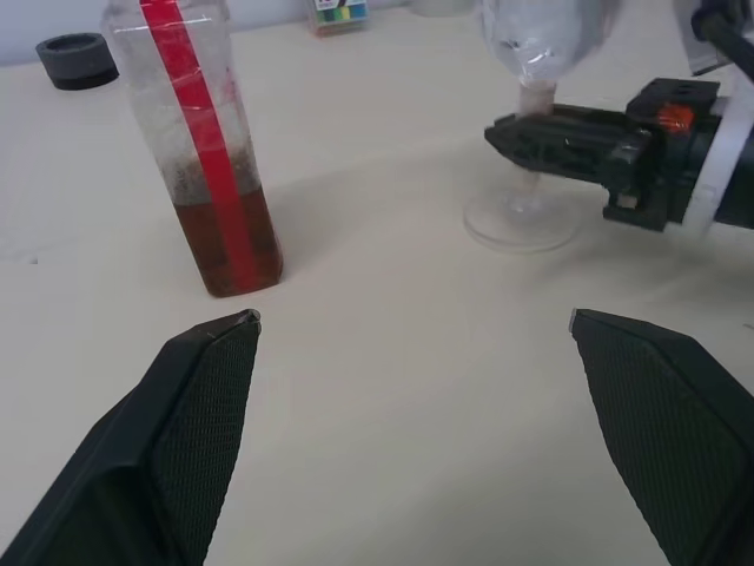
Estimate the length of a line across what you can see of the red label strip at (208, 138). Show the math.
Physical span ≈ 1.3 cm
Edges: (194, 144), (222, 134)
Span in pixels = √((222 − 194)² + (144 − 134)²) = 30 px
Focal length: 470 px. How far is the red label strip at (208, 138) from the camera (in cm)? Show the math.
Depth = focal length × physical span ÷ span in pixels = 470 × 1.3 ÷ 30 = 20.4 cm
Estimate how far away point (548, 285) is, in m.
0.263
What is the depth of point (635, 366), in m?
0.079
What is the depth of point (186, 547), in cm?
6.5
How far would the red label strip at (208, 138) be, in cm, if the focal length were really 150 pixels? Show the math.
Depth = focal length × physical span ÷ span in pixels = 150 × 1.3 ÷ 30 = 6.5 cm
